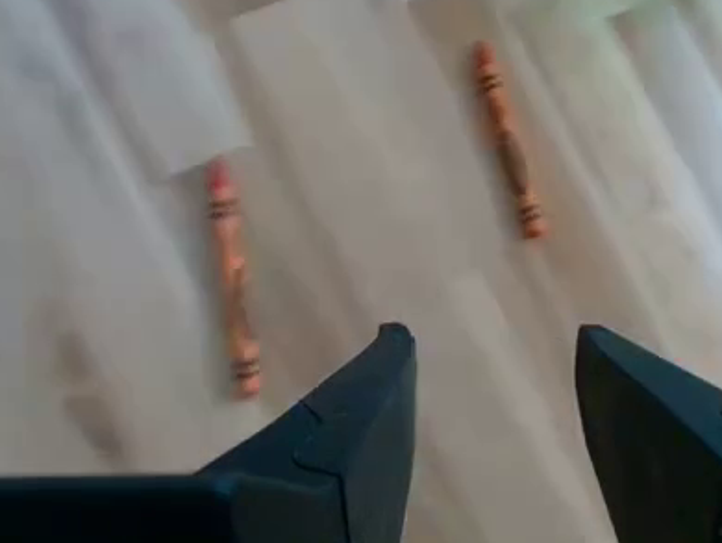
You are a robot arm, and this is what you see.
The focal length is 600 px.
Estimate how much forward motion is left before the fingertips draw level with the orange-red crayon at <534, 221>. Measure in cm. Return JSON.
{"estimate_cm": 15.9}
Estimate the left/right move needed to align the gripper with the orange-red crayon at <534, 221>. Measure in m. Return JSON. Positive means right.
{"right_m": 0.027}
